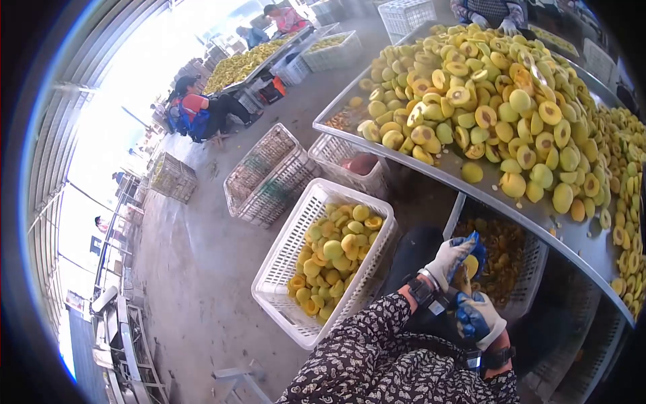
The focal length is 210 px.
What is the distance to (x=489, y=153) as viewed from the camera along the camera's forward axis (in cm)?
41.8

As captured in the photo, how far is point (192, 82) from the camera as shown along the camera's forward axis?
125.5 centimetres

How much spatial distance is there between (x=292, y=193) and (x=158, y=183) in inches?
69.60

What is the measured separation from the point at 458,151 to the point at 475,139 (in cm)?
7.5

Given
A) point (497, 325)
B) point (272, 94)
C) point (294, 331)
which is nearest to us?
point (497, 325)

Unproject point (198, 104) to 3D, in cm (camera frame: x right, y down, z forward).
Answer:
(-129.6, -93.7, 136.9)

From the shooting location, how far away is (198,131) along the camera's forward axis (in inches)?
61.39

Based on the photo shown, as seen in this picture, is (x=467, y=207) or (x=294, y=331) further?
(x=467, y=207)

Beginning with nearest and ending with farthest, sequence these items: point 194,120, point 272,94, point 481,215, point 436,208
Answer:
1. point 481,215
2. point 436,208
3. point 194,120
4. point 272,94

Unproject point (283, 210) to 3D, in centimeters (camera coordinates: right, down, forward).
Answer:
(-35.5, 1.3, 122.2)

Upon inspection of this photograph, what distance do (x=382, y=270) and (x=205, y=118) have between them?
6.433 ft

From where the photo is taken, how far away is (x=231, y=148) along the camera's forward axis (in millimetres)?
1889

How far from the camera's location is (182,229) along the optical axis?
6.052 ft

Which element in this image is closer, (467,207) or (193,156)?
(467,207)

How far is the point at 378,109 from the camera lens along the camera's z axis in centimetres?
62.0

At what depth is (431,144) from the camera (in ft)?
1.65

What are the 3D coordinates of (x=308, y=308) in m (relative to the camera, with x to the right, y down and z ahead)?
(-0.140, 0.417, 0.789)

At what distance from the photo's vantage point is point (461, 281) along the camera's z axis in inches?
13.55

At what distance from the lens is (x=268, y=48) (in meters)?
1.55

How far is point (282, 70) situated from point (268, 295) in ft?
6.71

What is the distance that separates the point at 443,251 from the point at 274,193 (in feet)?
3.06

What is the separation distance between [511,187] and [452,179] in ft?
0.55

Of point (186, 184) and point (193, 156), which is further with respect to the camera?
point (193, 156)
